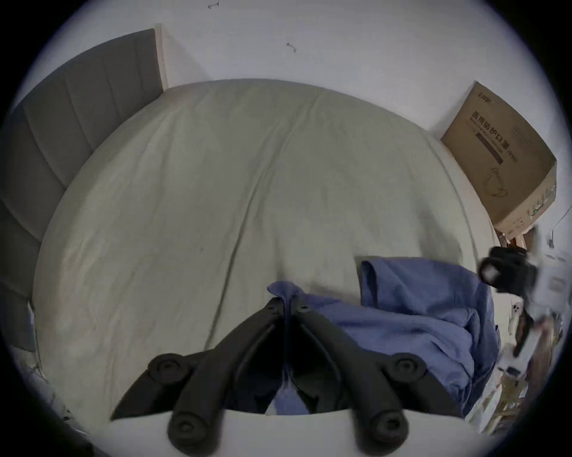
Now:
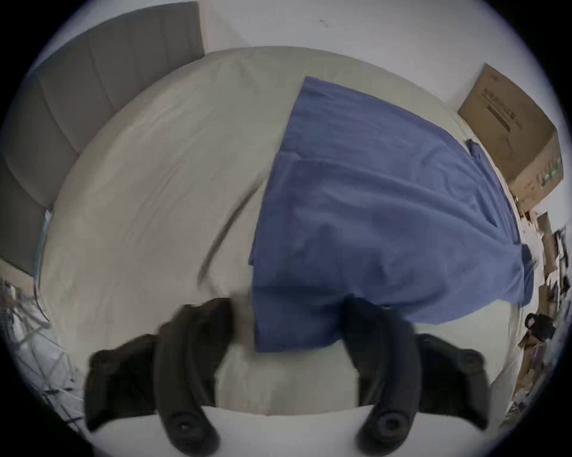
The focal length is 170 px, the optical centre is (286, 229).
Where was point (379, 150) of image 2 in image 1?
hidden
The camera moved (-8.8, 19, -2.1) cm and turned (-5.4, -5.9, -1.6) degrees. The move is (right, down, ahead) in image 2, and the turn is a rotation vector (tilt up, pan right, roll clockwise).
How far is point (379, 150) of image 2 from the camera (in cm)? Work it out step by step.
Match in image 1: hidden, so can't triangulate
Depth: about 15.8 cm
